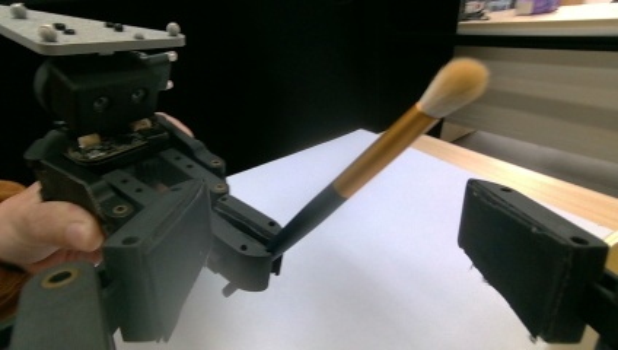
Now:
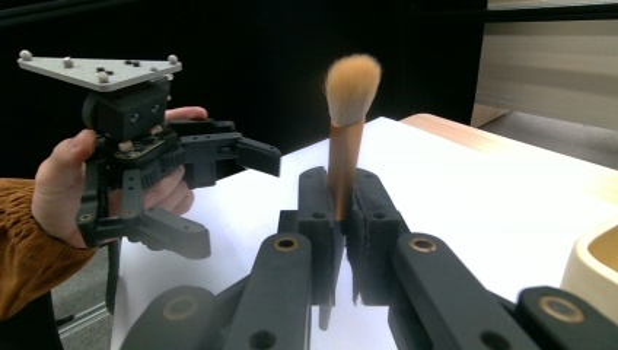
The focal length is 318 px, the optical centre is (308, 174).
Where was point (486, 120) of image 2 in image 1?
[453, 138]
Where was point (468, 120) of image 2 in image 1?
[438, 137]
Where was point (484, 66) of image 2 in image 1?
hidden
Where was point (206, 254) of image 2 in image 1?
moved
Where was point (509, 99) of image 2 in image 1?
[475, 119]
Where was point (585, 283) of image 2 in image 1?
hidden
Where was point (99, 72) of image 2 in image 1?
moved
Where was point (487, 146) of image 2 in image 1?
[464, 161]
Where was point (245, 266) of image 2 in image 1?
hidden
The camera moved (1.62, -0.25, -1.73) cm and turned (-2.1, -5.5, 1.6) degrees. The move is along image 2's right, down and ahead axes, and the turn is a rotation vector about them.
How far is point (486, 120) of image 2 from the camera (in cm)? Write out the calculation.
Same point in image 1: (453, 138)
Lens distortion: small
Without the rotation = (453, 138) rotated by (2.1, 5.5, -1.6) degrees = (491, 119)
Parallax in x = 491 - 486 = 5 px, too small to triangulate
Estimated depth: about 188.6 cm
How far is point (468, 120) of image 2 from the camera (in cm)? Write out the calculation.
Same point in image 1: (438, 137)
Lens distortion: small
Without the rotation = (438, 137) rotated by (2.1, 5.5, -1.6) degrees = (475, 119)
Parallax in x = 475 - 468 = 7 px, too small to triangulate
Estimated depth: about 133.0 cm
